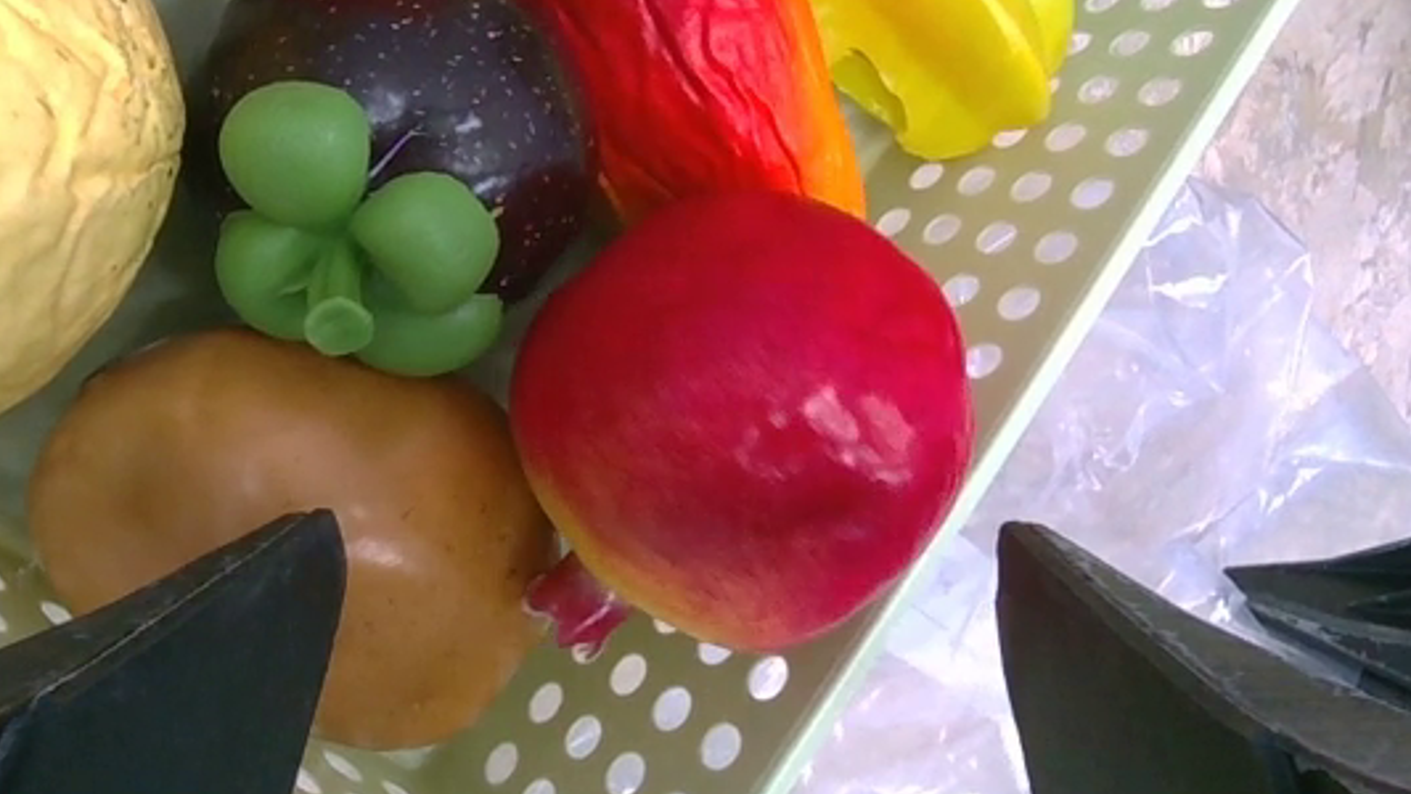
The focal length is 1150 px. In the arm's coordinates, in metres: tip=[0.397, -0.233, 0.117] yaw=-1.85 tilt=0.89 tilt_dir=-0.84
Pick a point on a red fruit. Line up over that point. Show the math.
Red fruit: pixel (742, 393)
Where the gripper would land: (551, 486)
Gap right in the picture ≈ 0.018 m
Gap up in the picture ≈ 0.016 m
Picture right, in the arm's axes = (cos(yaw), sin(yaw)) = (cos(-1.85), sin(-1.85)) = (-0.276, -0.961)
Picture up, in the arm's axes = (-sin(yaw), cos(yaw)) = (0.961, -0.276)
Move = gap right × picture right + gap up × picture up = 0.018 × (-0.276, -0.961) + 0.016 × (0.961, -0.276) = (0.010, -0.022) m
New position = tip + move = (0.397, -0.233) + (0.010, -0.022) = (0.407, -0.255) m
Distance to move = √(0.010² + (-0.022)²) = 0.024 m
Lined up already (within 0.02 m)? 0.024 ≥ 0.02, so no
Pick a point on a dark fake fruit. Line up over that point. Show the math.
Dark fake fruit: pixel (374, 17)
Where the gripper would land: (551, 486)
Gap right in the picture ≈ -0.024 m
Gap up in the picture ≈ 0.068 m
Picture right, in the arm's axes = (cos(yaw), sin(yaw)) = (cos(-1.85), sin(-1.85)) = (-0.276, -0.961)
Picture up, in the arm's axes = (-sin(yaw), cos(yaw)) = (0.961, -0.276)
Move = gap right × picture right + gap up × picture up = -0.024 × (-0.276, -0.961) + 0.068 × (0.961, -0.276) = (0.072, 0.004) m
New position = tip + move = (0.397, -0.233) + (0.072, 0.004) = (0.469, -0.229) m
Distance to move = √(0.072² + 0.004²) = 0.072 m
Lined up already (within 0.02 m)? 0.072 ≥ 0.02, so no
